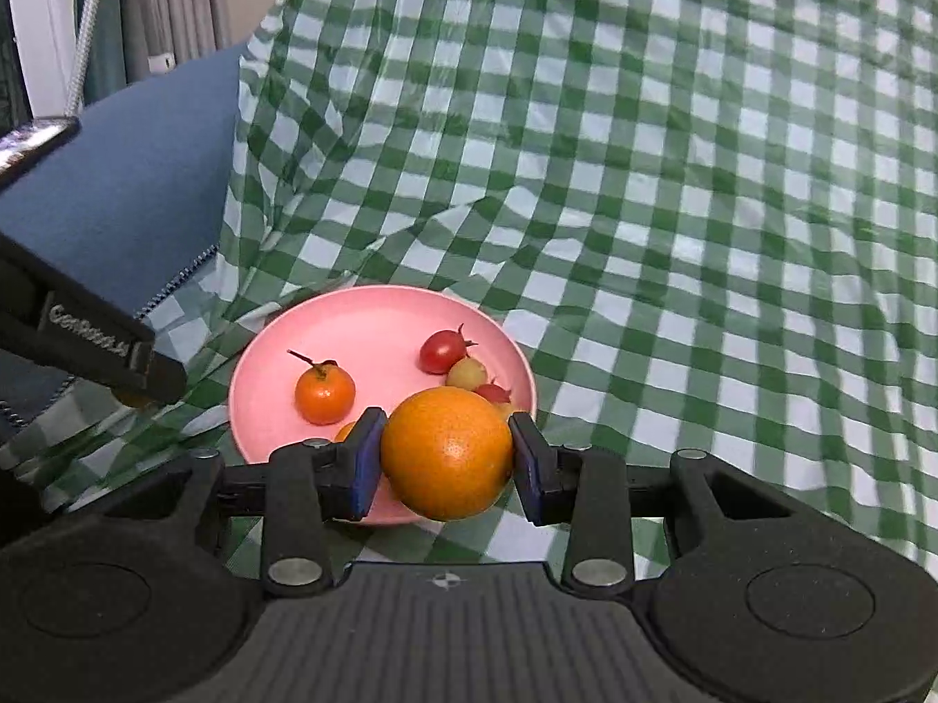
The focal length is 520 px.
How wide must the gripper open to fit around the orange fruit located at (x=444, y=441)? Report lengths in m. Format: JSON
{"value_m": 0.032}
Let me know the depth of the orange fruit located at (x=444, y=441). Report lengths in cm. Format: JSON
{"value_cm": 11.6}
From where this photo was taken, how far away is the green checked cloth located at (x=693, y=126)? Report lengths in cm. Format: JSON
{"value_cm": 50.0}
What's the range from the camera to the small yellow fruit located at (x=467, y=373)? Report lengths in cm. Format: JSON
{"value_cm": 34.2}
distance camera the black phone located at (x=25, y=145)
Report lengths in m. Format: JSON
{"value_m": 0.280}
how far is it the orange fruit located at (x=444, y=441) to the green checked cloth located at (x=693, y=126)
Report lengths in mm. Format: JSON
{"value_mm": 519}
